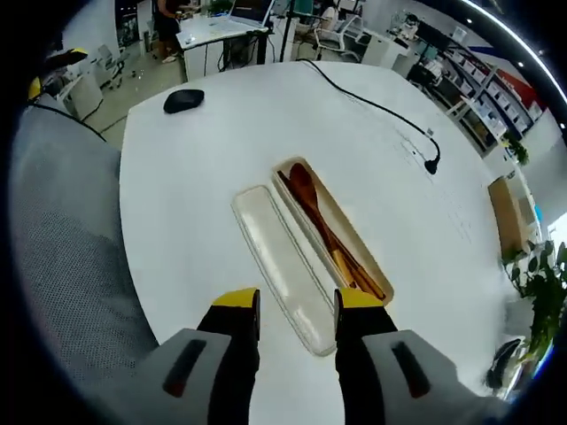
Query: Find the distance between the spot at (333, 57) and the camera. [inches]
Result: 95.7 in
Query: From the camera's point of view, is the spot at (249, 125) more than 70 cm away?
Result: nope
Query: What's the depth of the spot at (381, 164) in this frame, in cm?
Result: 33.8 cm
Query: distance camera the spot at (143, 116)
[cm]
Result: 31.8 cm
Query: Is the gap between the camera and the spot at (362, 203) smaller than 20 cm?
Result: nope
